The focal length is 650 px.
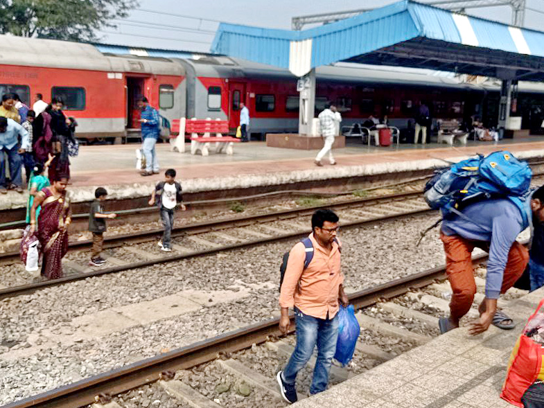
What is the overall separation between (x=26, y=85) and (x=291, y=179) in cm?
829

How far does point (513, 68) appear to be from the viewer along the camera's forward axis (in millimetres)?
27635

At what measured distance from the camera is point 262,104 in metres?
25.3

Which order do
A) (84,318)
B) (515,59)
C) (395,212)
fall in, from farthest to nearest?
(515,59) > (395,212) > (84,318)

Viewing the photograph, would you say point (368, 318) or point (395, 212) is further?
point (395, 212)

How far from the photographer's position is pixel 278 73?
25510mm

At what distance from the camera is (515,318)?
6195 millimetres

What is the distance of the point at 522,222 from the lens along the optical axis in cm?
499

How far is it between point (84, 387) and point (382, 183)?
13448mm

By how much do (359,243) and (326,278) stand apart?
614 cm

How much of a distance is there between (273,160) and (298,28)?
72.6ft

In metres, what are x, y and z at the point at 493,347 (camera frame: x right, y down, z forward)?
(1.84, 1.19, 5.37)

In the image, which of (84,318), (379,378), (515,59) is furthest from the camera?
(515,59)

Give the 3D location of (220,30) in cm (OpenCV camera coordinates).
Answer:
(-199, -663, 2468)

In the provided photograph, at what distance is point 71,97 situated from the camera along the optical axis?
1911 centimetres

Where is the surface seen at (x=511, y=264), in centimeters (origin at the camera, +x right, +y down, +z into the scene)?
(196, 50, 527)

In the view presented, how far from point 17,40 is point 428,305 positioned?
51.7 feet

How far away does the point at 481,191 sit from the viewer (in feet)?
16.0

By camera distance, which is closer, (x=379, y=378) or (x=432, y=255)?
(x=379, y=378)

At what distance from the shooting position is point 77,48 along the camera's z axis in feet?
66.1

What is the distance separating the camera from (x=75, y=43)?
67.2 feet

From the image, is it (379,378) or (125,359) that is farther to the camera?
(125,359)

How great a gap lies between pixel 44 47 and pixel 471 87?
2439 cm
